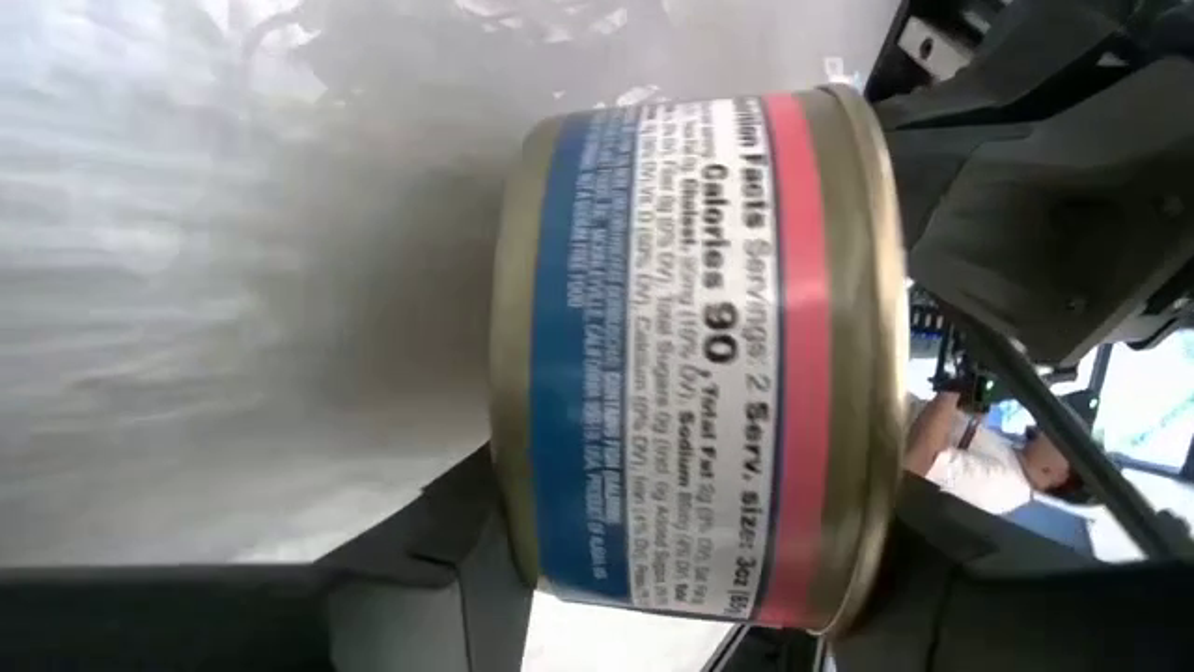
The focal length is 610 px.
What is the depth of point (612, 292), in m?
0.064
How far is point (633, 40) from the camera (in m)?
0.133
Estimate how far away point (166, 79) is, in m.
0.064
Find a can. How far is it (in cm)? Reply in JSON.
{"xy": [698, 329], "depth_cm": 6.2}
